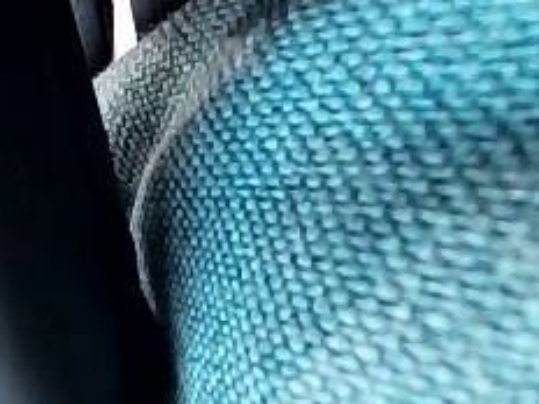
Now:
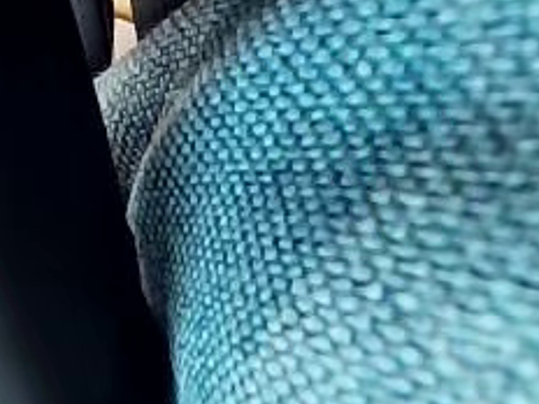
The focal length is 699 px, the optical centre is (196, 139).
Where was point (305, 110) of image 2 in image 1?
moved
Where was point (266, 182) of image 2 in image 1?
moved
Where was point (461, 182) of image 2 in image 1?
moved
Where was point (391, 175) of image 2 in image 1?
moved
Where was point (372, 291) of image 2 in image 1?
moved
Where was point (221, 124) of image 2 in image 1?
moved
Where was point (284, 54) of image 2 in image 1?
moved
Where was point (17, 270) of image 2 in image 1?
on the gripper
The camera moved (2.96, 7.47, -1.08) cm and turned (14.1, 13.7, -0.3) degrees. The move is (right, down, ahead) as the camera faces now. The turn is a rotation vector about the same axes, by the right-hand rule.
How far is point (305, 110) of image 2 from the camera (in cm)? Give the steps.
Match in image 1: it moved, so can't triangulate
Depth: about 6.5 cm
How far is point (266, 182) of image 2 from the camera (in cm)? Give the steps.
Match in image 1: it moved, so can't triangulate
Depth: about 6.6 cm
